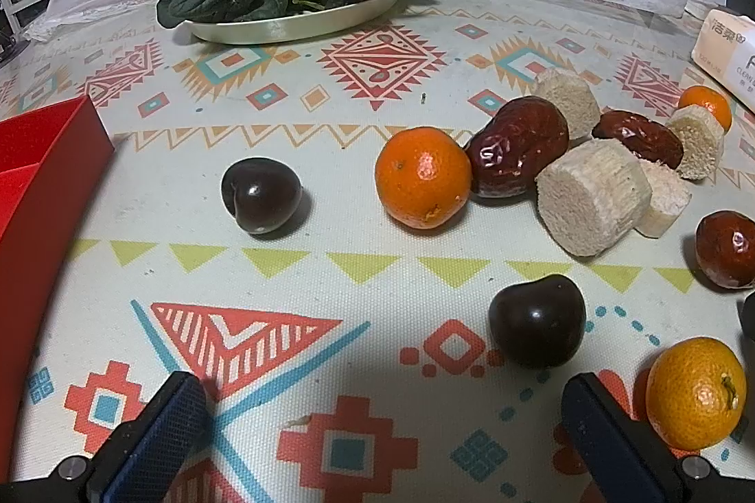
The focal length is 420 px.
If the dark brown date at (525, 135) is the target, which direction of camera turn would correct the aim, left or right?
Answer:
Right
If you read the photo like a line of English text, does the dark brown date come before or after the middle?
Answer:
After
